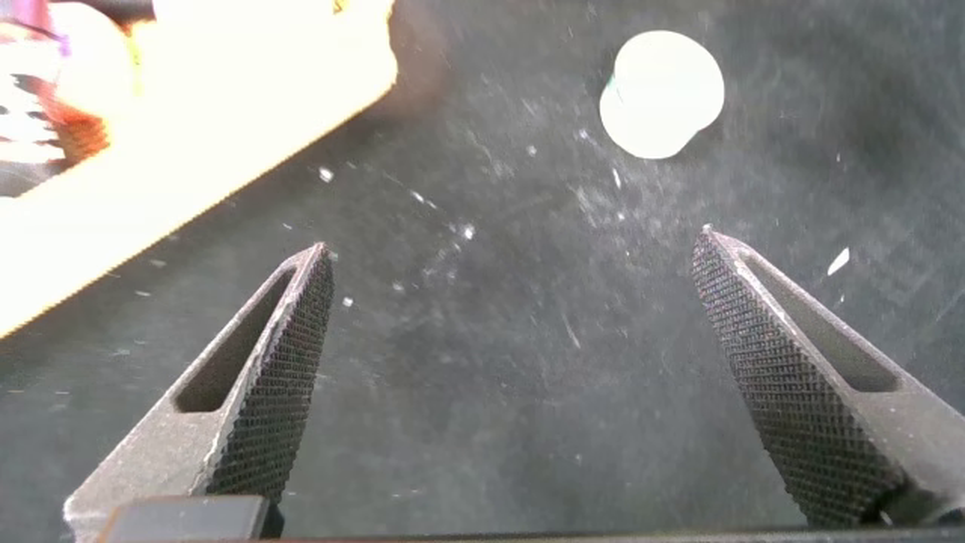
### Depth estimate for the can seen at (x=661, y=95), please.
27.9 cm from the camera.

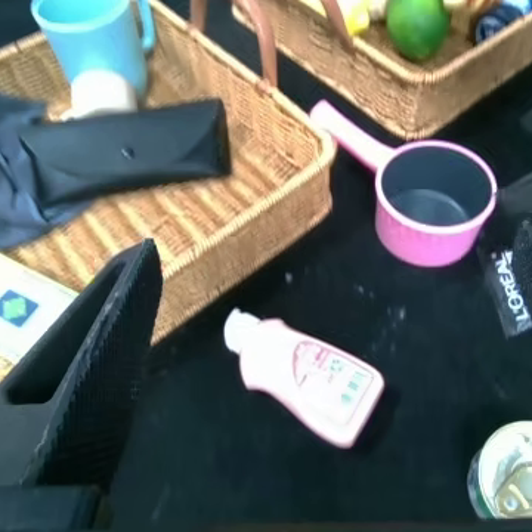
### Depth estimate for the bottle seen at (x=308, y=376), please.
30.4 cm from the camera.

